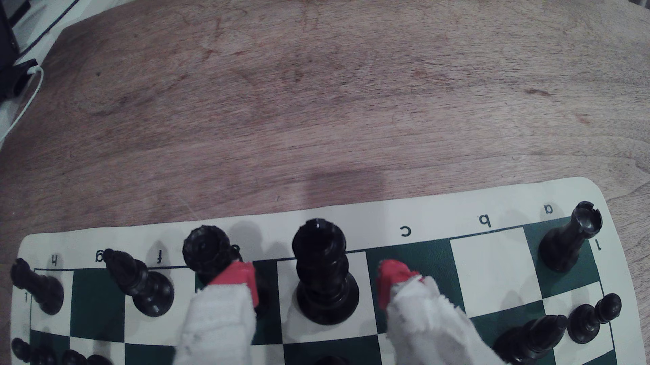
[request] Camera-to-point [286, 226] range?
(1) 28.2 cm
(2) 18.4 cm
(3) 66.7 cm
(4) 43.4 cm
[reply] 2
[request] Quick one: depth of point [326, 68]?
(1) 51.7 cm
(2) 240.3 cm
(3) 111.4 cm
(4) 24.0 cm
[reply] 4
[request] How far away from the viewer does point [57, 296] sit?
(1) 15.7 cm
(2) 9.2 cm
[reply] 1
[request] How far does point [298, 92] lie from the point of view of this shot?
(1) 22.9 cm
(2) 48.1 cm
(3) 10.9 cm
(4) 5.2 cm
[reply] 1
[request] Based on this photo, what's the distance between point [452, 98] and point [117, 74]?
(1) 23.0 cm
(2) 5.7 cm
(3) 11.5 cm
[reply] 1
